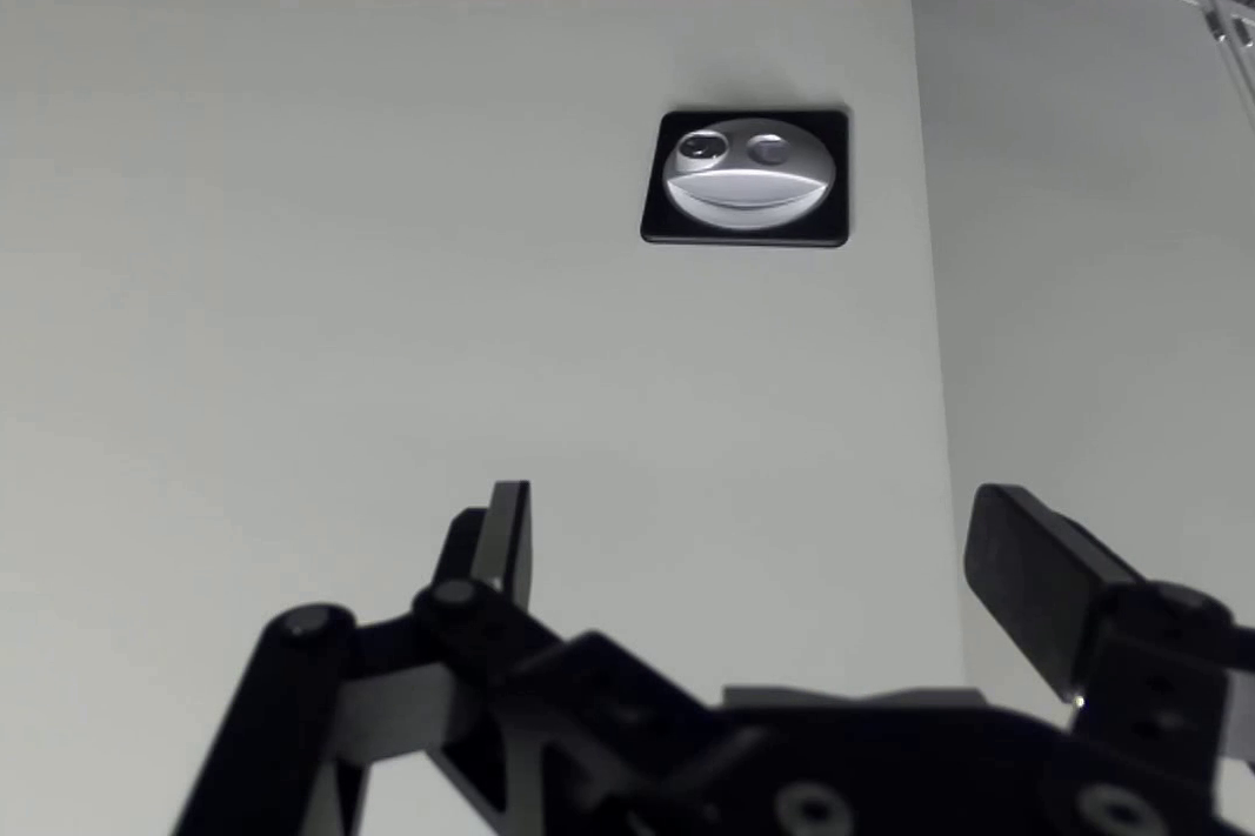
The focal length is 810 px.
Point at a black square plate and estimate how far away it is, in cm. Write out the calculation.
Location: (821, 232)
Opposite edges: (649, 178), (850, 178)
Apparent size = 850 − 649 = 201 px
Physical size ≈ 9.4 cm
Distance = focal length × physical size ÷ apparent size = 810 × 9.4 ÷ 201 = 37.9 cm
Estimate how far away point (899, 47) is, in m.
0.431
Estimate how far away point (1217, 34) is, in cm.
113.5
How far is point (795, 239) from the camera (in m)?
0.363
